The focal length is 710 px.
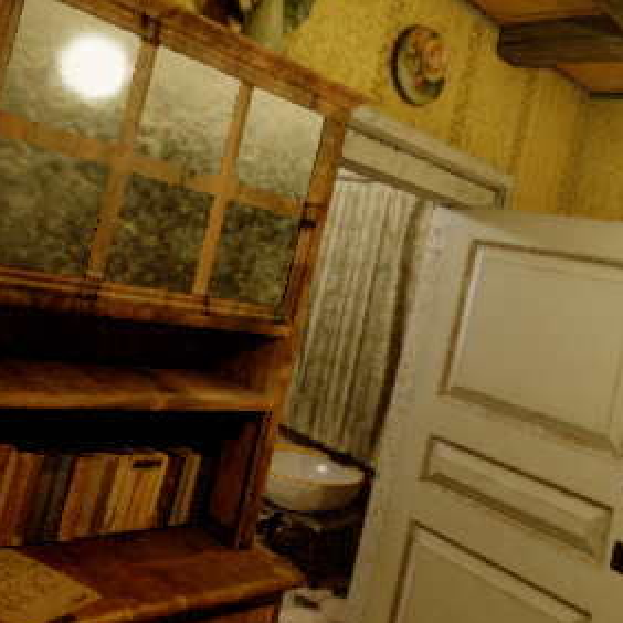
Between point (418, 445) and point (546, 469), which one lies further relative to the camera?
point (418, 445)

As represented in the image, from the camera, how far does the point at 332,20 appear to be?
235 centimetres

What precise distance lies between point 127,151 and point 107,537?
97 centimetres

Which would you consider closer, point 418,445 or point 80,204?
point 80,204

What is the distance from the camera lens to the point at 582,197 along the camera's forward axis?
11.5 feet

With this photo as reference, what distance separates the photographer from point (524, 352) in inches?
107

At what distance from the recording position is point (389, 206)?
4356 millimetres

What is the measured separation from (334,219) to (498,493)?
7.99 feet

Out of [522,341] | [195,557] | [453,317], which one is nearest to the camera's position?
[195,557]

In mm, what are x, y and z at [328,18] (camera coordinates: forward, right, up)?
(2335, 62, 1007)

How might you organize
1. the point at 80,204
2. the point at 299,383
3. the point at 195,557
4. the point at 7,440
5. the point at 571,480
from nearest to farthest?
the point at 80,204, the point at 7,440, the point at 195,557, the point at 571,480, the point at 299,383

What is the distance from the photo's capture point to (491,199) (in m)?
3.07

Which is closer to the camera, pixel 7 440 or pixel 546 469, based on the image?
pixel 7 440

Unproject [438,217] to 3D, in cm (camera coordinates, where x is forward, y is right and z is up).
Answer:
(315, 59, 44)

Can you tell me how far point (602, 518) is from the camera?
246cm

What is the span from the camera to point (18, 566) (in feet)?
5.40

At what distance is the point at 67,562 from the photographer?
171 cm

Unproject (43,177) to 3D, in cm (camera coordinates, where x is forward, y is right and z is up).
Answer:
(142, -52, 27)

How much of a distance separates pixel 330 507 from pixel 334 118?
8.92ft

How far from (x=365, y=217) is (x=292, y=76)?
9.27ft

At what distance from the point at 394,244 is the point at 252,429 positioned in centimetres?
251

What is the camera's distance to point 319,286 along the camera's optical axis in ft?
15.4

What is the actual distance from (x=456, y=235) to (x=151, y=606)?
1.97 m
